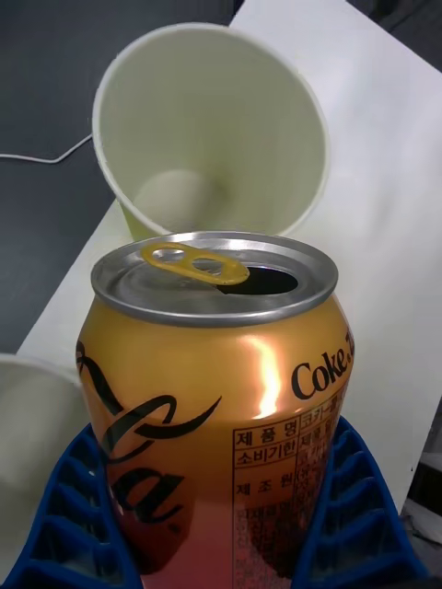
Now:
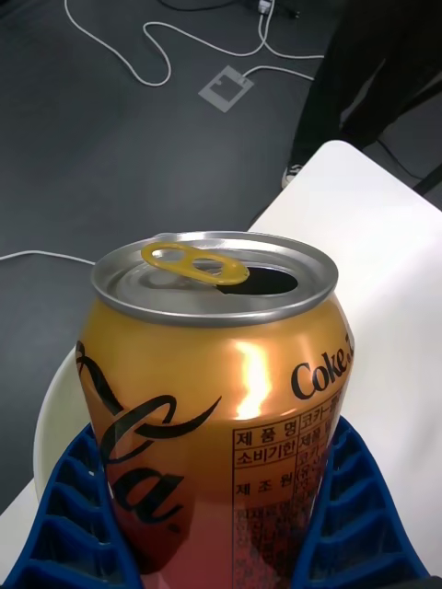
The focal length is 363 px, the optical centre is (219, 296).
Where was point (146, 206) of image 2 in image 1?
[86, 95]
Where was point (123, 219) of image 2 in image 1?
[64, 112]
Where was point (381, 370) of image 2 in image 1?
[341, 171]
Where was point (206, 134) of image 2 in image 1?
[135, 9]
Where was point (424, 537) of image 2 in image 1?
[383, 291]
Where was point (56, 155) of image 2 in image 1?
out of view
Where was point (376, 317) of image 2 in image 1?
[333, 128]
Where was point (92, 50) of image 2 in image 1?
out of view
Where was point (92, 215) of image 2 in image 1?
[28, 110]
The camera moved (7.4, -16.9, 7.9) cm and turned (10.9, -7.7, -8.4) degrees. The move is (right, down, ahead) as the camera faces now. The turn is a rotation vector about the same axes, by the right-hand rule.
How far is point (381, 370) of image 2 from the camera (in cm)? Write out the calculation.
Same point in image 1: (341, 171)
Lens distortion: small
Corrected for the turn = (341, 171) rotated by (-10.9, 7.7, 8.4) degrees = (404, 262)
Disparity in y = 262 − 370 = -108 px
Pixels from centre = 262 − 296 = -34 px
Depth = (focal length × move down − pixels from centre × move ahead) / disparity = (363 × (-16.9) − (-34) × 7.9) / (-108) = (-6134.7 − (-268.6)) / (-108) = -5866.1 / (-108) = 54.3 cm
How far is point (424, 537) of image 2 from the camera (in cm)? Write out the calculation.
Same point in image 1: (383, 291)
Lens distortion: small
Corrected for the turn = (383, 291) rotated by (-10.9, 7.7, 8.4) degrees = (444, 393)
Disparity in y = 393 − 537 = -144 px
Pixels from centre = 393 − 296 = 97 px
Depth = (focal length × move down − pixels from centre × move ahead) / disparity = (363 × (-16.9) − 97 × 7.9) / (-144) = (-6134.7 − 766.3) / (-144) = -6901 / (-144) = 47.9 cm
